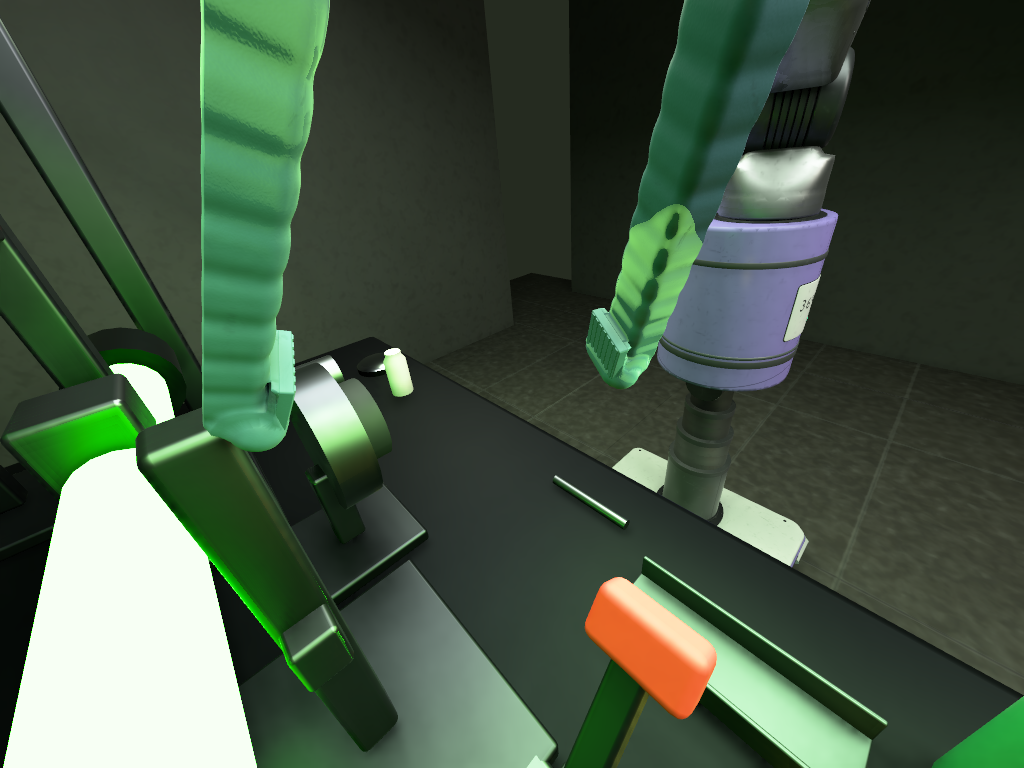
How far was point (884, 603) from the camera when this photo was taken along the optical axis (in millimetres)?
1134

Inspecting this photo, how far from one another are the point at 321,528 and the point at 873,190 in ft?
9.817

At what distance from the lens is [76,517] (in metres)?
0.324

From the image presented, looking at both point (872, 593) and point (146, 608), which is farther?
point (872, 593)

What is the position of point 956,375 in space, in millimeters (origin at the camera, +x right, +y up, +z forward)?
(2437, 47, 2084)

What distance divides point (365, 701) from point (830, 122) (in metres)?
0.981

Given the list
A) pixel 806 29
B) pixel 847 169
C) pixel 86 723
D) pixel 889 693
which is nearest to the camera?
pixel 86 723

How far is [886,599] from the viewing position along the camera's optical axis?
1.143m

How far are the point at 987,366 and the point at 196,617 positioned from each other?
327.9cm

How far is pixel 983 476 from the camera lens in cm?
149.5

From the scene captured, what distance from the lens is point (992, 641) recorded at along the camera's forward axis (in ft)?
3.378

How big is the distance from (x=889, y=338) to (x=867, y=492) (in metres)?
1.364

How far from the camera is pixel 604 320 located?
0.244m

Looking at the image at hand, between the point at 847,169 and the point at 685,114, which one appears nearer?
the point at 685,114

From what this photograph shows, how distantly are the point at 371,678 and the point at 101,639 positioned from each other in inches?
6.86

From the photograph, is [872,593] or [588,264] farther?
[588,264]

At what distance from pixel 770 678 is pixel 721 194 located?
45.0 centimetres

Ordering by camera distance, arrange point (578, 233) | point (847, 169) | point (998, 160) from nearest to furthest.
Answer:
point (998, 160) < point (847, 169) < point (578, 233)

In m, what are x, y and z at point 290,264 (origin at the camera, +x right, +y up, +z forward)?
(-1.172, 0.632, 2.011)

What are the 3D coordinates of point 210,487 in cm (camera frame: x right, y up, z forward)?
(-14.3, -4.9, 18.0)

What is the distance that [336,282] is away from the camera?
7.203 ft

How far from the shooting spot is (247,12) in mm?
75

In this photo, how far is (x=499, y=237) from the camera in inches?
113.35
